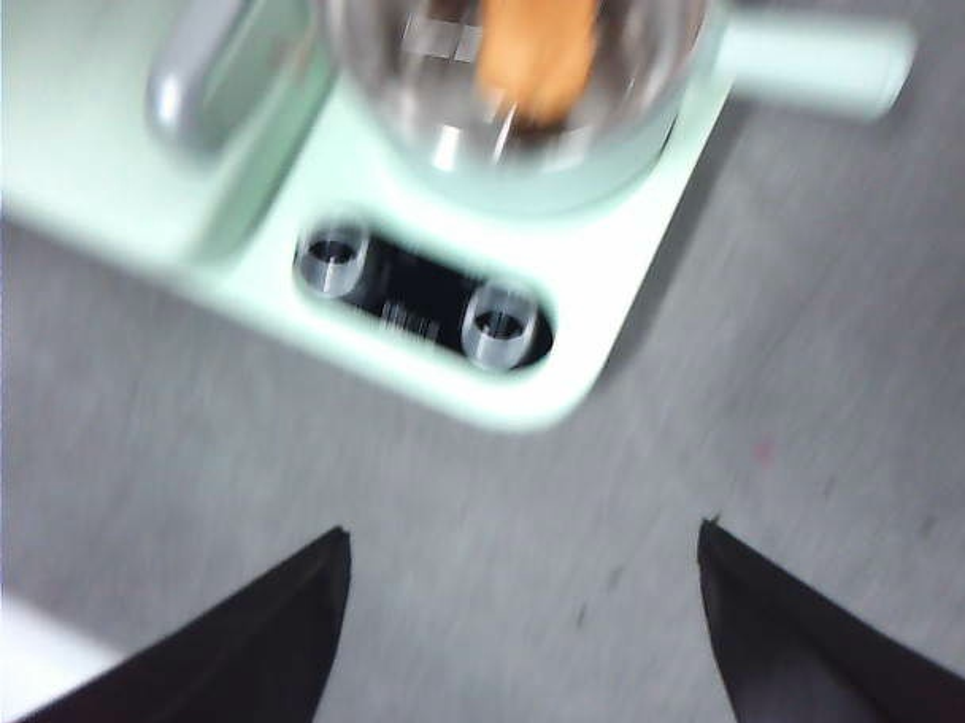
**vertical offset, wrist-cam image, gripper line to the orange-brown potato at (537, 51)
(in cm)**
up by 9.1cm

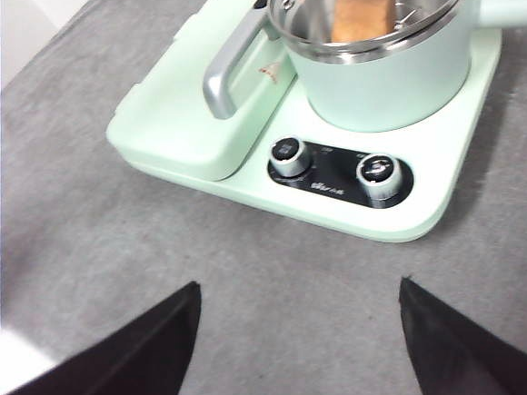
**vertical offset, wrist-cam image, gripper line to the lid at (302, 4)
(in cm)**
up by 9.9cm

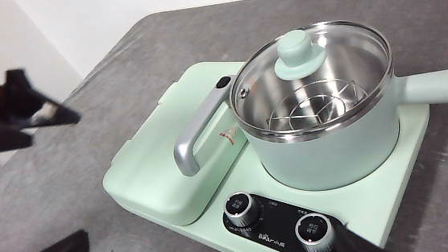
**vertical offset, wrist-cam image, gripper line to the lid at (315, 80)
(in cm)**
up by 1.1cm

